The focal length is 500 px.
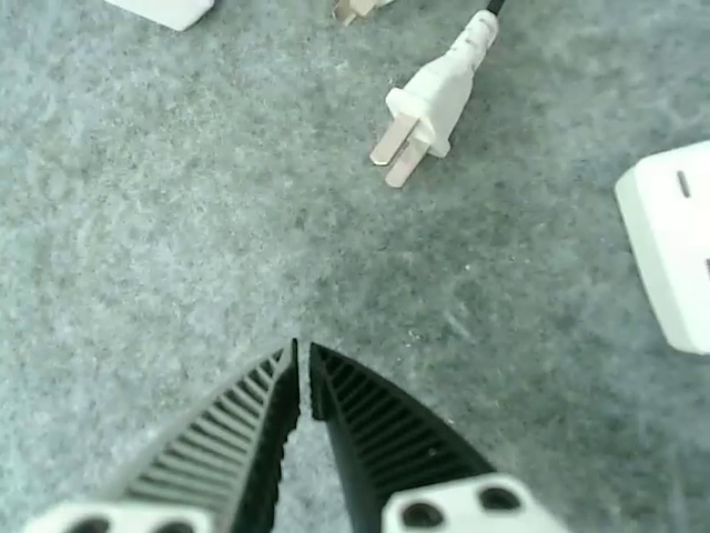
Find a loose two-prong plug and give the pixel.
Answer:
(433, 100)

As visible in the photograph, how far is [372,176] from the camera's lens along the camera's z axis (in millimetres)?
133

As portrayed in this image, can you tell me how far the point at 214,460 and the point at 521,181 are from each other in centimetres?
9.5

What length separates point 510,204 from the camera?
12.7 centimetres

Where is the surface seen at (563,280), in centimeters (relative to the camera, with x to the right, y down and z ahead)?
(5.5, 0.4, 12.7)

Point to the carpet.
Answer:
(168, 222)

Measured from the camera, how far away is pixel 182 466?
0.087 metres

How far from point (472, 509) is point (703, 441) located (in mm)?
85

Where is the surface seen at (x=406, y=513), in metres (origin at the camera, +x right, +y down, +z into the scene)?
(0.009, 0.037, 0.075)

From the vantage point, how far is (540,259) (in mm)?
127

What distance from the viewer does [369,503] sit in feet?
0.265

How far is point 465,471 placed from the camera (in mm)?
87

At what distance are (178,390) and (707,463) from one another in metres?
0.140

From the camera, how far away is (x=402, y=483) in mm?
84

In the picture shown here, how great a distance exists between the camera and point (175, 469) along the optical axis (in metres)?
0.086
